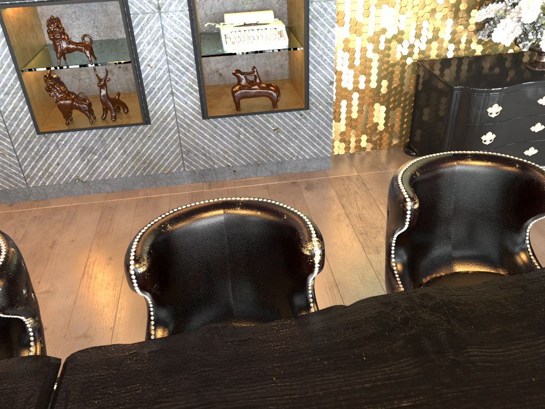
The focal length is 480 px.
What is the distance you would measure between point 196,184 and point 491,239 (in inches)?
95.9

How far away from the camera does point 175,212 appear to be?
1287 millimetres

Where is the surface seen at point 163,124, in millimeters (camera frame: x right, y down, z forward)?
(-754, -553, 3298)

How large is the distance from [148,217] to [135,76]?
0.93 metres

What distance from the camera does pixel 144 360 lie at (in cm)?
109

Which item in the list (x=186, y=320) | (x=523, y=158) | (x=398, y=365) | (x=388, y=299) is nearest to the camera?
(x=398, y=365)

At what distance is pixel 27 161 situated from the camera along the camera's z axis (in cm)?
330

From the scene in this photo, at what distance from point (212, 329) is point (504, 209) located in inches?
38.5

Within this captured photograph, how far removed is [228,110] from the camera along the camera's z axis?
3.33 metres

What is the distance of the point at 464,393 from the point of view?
3.25 feet

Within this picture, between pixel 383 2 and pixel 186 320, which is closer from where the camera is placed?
pixel 186 320

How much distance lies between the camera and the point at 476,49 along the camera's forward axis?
3.61 meters

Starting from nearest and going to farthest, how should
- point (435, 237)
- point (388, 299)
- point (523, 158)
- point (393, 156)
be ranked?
point (388, 299) → point (435, 237) → point (523, 158) → point (393, 156)

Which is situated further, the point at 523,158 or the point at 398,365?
the point at 523,158

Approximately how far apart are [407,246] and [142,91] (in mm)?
2270

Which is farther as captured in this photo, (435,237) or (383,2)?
(383,2)

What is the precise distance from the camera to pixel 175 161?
346 cm

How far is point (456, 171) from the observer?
1486 millimetres

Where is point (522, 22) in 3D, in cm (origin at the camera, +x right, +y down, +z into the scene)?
(155, -112, 295)

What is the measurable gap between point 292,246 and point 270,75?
2.83 metres

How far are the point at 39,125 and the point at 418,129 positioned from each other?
2715 mm

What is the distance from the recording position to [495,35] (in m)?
3.02

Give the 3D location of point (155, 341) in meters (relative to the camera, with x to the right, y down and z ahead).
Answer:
(-0.28, 0.32, 1.14)
